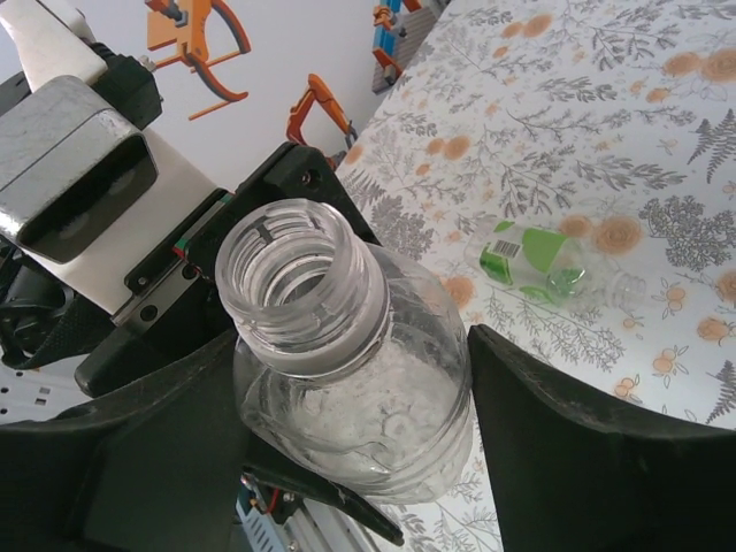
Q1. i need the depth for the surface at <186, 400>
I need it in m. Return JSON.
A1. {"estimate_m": 0.086}

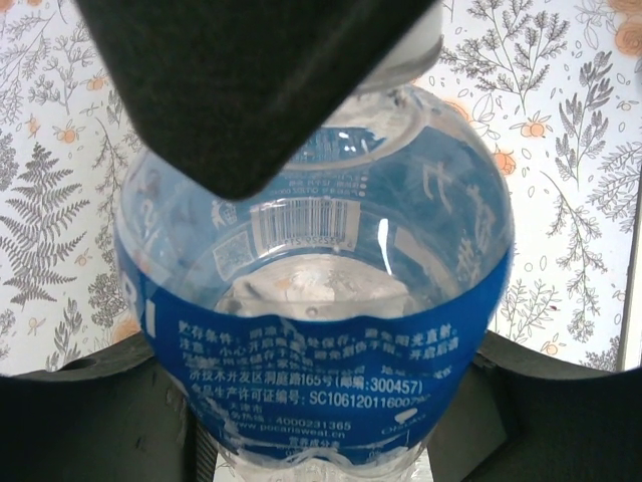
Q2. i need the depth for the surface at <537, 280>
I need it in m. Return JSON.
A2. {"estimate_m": 0.298}

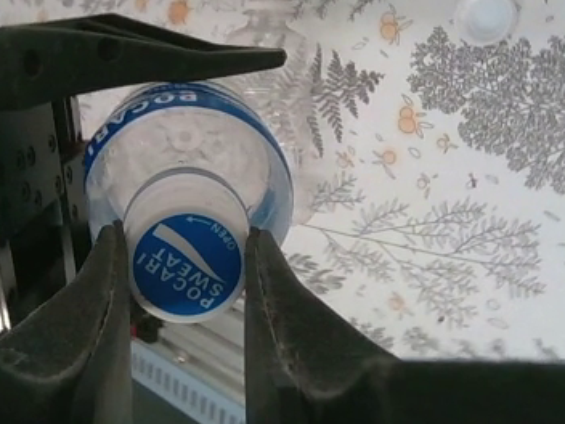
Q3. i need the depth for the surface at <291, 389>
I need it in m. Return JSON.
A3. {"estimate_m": 0.069}

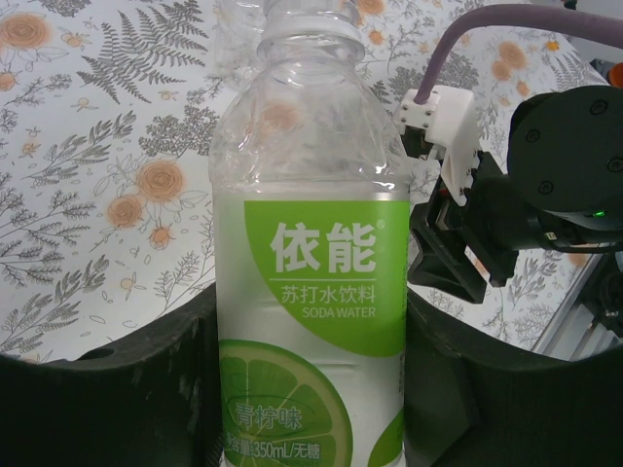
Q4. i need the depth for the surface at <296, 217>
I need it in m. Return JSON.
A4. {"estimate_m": 0.093}

